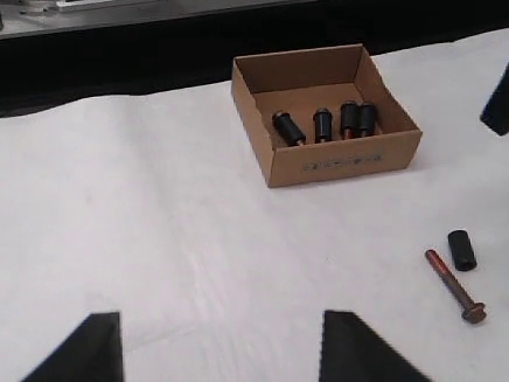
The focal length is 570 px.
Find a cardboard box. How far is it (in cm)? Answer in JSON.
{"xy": [332, 160], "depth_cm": 56.3}
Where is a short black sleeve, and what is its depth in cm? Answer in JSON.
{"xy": [462, 249], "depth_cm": 52.0}
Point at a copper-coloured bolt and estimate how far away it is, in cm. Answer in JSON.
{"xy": [454, 284], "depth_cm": 50.2}
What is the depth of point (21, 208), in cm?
55.1
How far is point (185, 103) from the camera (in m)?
0.656
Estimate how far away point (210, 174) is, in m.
0.587
